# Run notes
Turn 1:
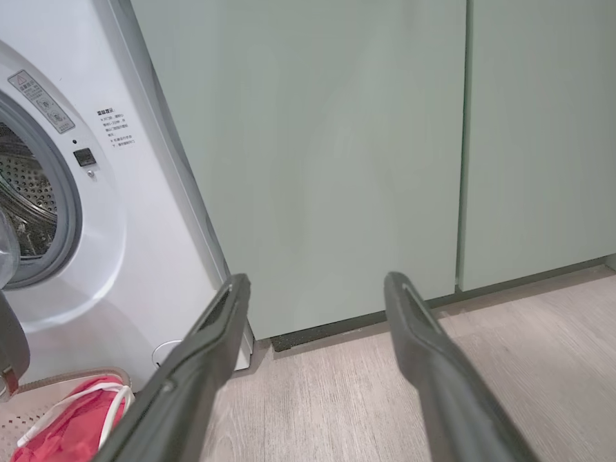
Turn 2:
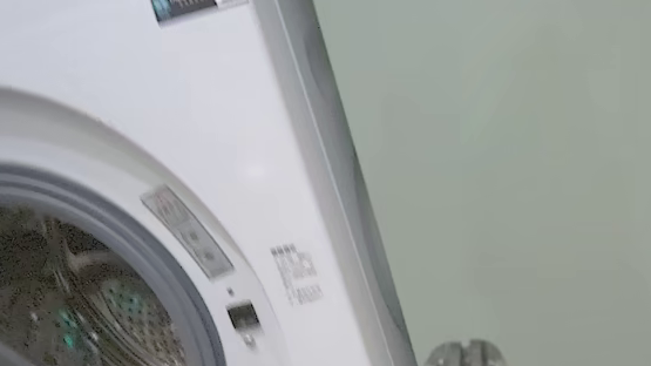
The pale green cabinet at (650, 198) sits 40 centimeters from the camera.
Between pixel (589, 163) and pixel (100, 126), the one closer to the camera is pixel (589, 163).
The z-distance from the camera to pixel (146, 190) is 51 centimeters.
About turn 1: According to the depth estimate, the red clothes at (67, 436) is 52 centimeters from the camera.
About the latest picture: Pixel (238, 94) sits 46 centimeters from the camera.
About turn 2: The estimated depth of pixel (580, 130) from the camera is 41 centimeters.
